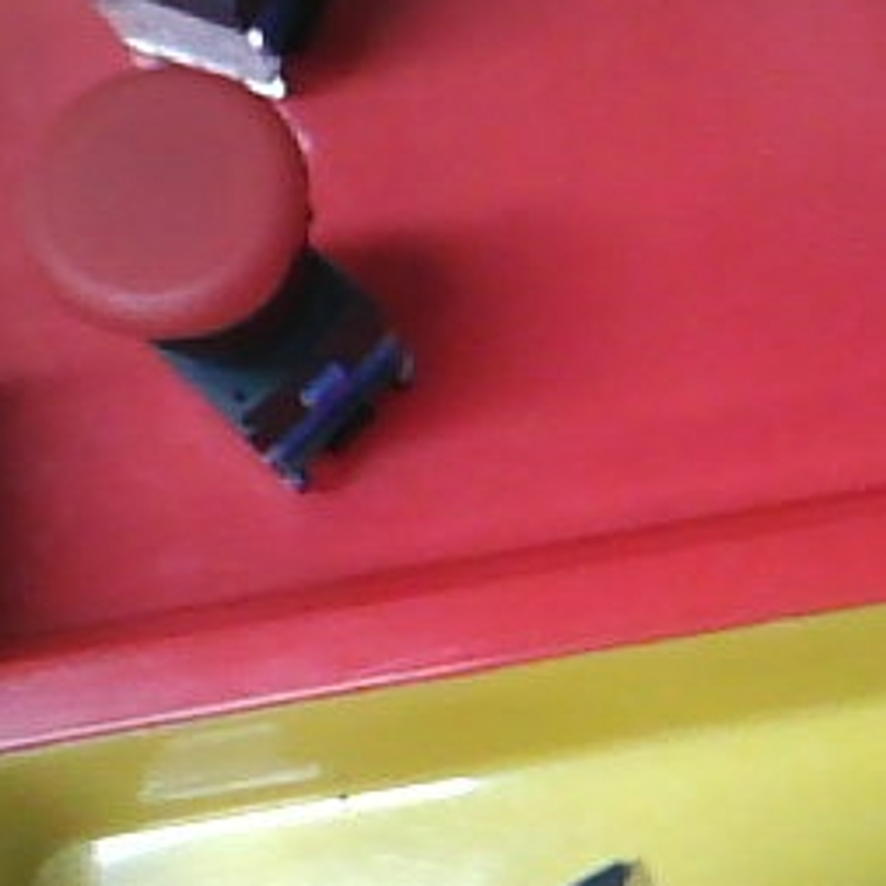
(1) Compared with the red button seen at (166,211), which side is the red tray seen at (873,194) on in the image, left or right?
Solution: Right
(2) I'm curious, is the red button wider than 1.9 inches?
Solution: No
